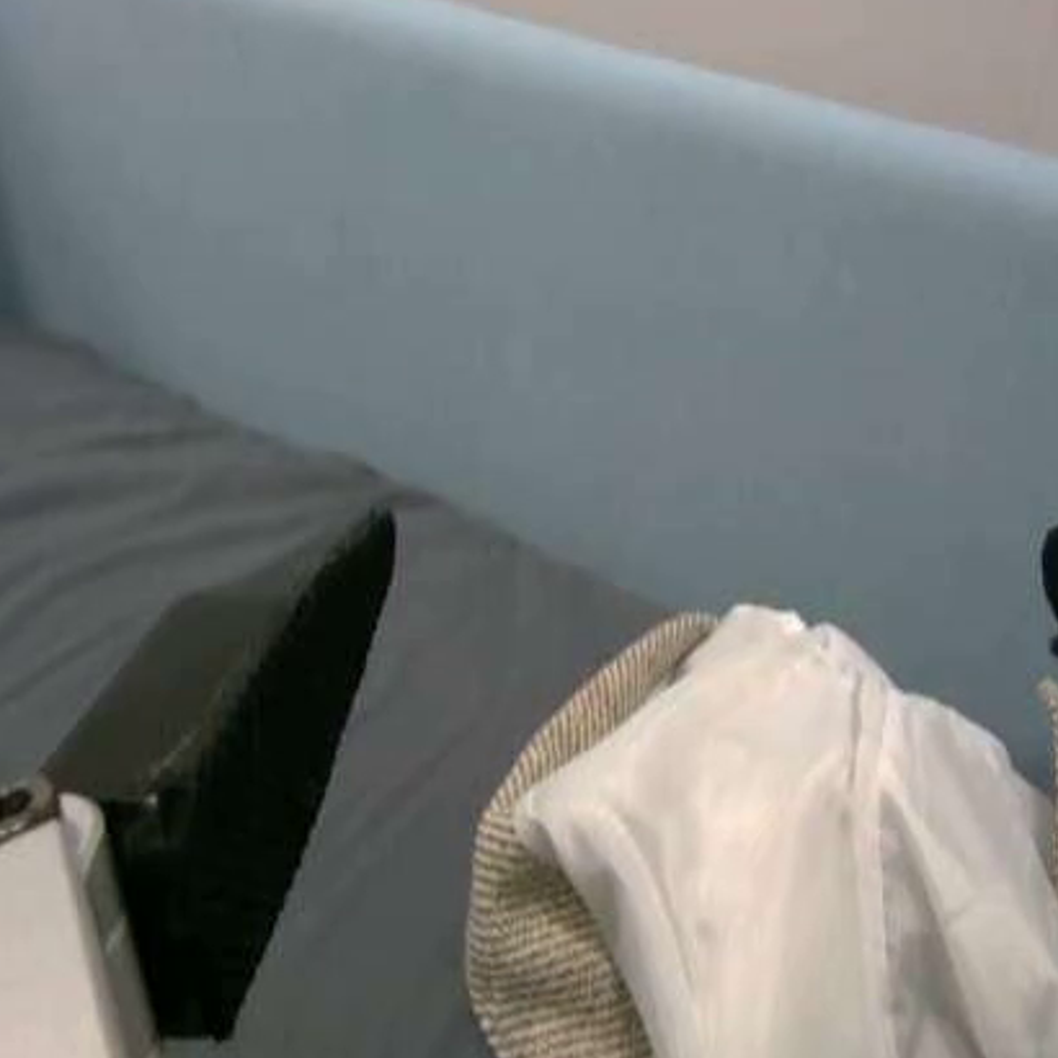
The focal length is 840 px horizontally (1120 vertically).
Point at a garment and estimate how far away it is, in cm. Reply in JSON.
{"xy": [796, 847], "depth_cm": 37.3}
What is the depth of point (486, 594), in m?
0.700
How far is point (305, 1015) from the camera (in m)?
0.368
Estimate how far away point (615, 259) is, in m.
0.776
